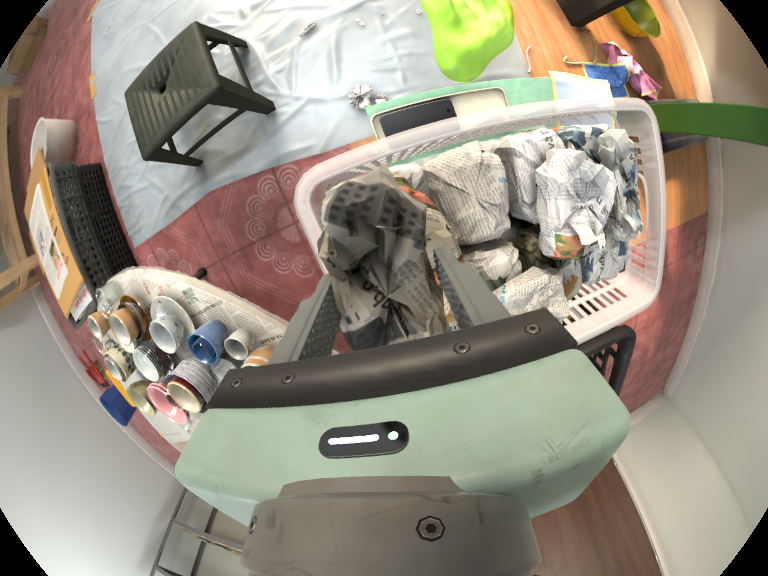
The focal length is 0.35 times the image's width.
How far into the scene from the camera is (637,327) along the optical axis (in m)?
0.849

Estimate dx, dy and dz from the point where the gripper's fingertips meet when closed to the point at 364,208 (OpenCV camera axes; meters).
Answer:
(-0.013, -0.033, -0.050)

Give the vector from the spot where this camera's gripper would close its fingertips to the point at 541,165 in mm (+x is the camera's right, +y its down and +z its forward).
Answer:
(169, -125, 49)

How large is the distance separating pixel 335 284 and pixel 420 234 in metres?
0.059

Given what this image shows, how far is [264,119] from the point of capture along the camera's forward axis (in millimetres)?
564

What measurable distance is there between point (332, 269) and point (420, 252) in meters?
0.051

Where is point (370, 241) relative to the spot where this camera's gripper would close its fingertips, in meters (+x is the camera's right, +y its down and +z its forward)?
(-0.009, -0.014, -0.057)

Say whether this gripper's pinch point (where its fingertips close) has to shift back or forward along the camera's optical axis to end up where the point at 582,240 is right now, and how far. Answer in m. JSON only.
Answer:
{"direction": "forward", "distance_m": 0.050}

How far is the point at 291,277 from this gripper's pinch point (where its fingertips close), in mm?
648

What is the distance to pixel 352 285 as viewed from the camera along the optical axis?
0.513ft

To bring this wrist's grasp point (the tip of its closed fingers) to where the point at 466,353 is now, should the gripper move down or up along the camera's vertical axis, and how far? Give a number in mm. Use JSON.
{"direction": "down", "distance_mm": 25}

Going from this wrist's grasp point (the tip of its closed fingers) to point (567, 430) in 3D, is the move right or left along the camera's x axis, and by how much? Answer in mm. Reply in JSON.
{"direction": "right", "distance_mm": 31}

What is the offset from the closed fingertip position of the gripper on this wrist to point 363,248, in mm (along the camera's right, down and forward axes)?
(-13, -12, -50)

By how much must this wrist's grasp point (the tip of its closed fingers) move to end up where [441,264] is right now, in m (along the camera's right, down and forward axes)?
(0.030, -0.005, -0.036)

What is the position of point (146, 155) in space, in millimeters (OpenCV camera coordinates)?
(-540, -301, 380)

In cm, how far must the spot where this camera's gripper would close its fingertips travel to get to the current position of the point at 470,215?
15.9

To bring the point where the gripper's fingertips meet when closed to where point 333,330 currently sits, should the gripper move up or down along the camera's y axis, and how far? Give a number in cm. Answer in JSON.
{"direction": "down", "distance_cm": 3.3}

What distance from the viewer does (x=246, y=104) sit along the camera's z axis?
45.6cm

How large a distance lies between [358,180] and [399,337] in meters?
0.098

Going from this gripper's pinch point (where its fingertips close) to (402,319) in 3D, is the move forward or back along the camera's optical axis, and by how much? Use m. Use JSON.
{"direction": "back", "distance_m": 0.019}
